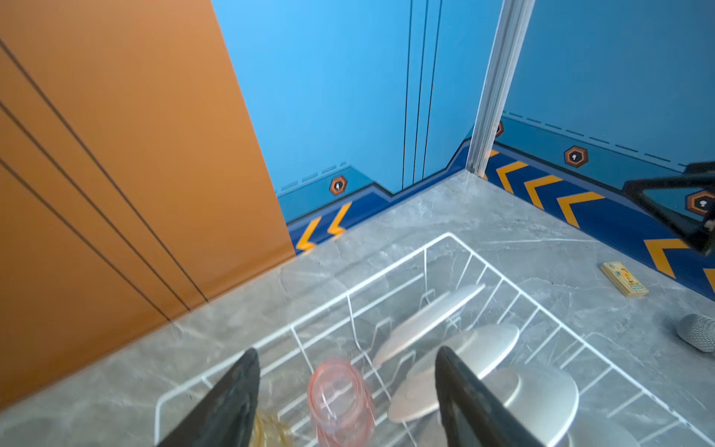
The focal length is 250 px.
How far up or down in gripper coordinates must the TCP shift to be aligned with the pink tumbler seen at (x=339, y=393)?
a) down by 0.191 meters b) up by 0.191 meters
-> a
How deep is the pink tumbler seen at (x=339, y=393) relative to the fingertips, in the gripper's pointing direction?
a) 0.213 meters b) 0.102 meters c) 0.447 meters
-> b
